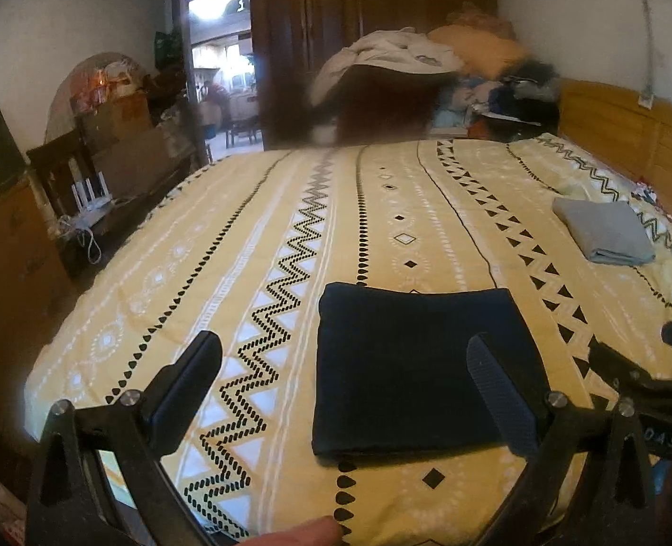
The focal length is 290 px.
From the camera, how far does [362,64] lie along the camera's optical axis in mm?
1368

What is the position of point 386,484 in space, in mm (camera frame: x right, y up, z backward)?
(47, -202, -221)

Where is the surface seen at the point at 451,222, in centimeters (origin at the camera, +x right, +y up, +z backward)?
(27.6, 12.0, -65.4)

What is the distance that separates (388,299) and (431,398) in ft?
0.537

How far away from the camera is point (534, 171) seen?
93.1 centimetres

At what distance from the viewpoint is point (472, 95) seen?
4.450 ft

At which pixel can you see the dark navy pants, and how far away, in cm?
(416, 373), 30.3 cm

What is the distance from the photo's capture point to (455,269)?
511 millimetres

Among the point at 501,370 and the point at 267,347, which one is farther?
the point at 267,347

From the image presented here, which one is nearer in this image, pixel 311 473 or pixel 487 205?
pixel 311 473

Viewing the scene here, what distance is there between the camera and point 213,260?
1.807 feet

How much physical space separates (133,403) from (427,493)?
267 mm

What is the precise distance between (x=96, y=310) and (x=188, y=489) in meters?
0.413

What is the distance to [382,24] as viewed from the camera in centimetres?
153.8

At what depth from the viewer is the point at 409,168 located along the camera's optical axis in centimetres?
99.3

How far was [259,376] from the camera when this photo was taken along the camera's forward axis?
1.113 feet

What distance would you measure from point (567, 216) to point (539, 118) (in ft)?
3.434

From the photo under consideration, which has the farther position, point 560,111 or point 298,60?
point 298,60
